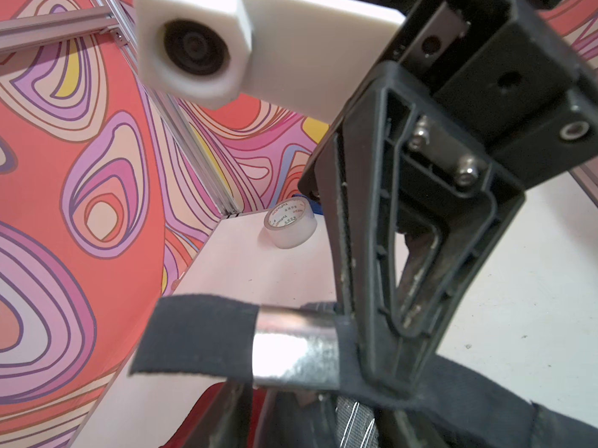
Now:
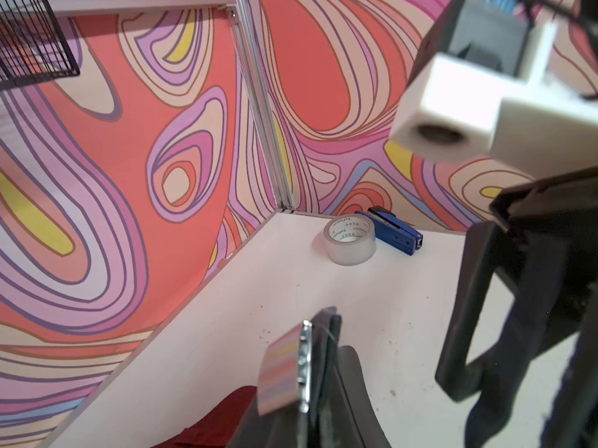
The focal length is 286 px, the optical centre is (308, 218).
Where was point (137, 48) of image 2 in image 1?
[17, 91]
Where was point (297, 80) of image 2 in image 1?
hidden
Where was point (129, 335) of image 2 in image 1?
[89, 383]
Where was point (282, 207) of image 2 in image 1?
[227, 213]
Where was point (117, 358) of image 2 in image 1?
[81, 410]
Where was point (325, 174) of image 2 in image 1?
[258, 170]
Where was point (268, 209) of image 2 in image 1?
[213, 219]
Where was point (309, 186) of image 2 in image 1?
[247, 185]
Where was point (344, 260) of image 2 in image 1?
[290, 243]
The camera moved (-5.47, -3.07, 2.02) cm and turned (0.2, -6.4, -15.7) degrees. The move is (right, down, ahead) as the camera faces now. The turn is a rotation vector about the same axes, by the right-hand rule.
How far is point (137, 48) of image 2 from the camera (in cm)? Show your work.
Same point in image 1: (17, 91)
Lens distortion: small, but non-square pixels can throw off triangulation
Depth ≈ 46.1 cm
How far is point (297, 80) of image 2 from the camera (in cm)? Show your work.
Same point in image 1: hidden, so can't triangulate
Depth ≈ 62.5 cm
